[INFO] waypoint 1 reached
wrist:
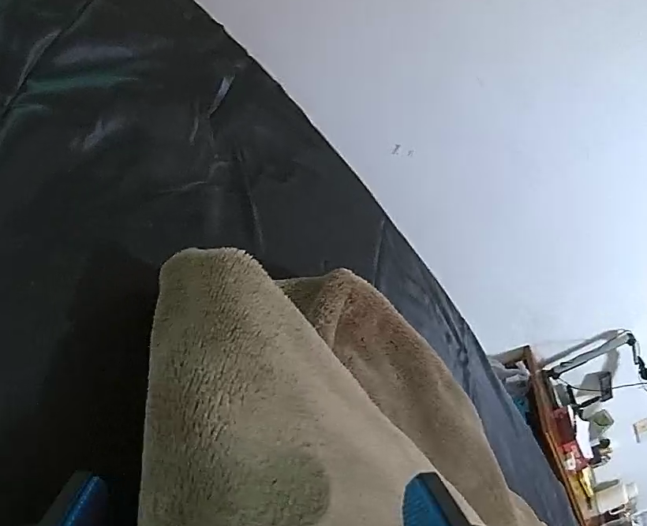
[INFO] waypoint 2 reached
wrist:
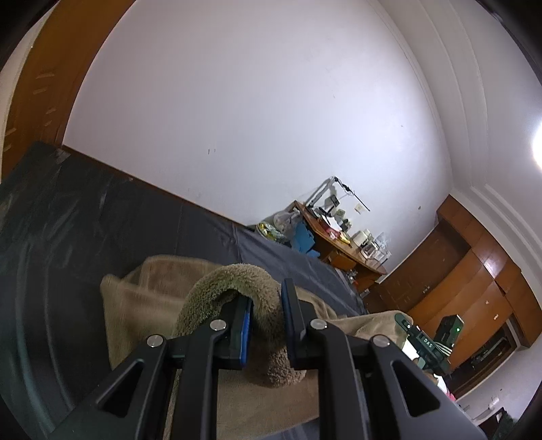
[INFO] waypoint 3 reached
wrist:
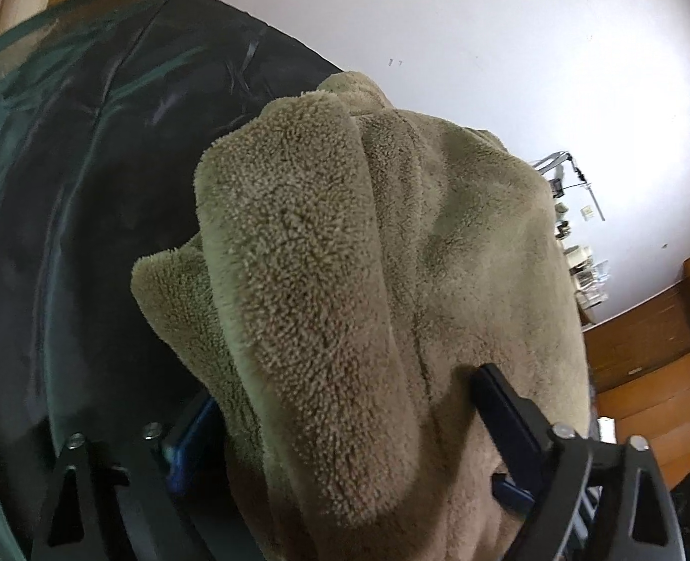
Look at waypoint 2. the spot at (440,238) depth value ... 3.15 meters
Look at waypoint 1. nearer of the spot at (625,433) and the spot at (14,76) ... the spot at (14,76)
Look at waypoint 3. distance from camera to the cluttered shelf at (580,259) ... 2.00 meters
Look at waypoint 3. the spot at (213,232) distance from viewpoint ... 0.07 meters
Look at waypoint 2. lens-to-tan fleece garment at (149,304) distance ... 0.21 meters
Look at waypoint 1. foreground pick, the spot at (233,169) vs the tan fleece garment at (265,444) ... the tan fleece garment at (265,444)
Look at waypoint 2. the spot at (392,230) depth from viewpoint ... 2.83 meters
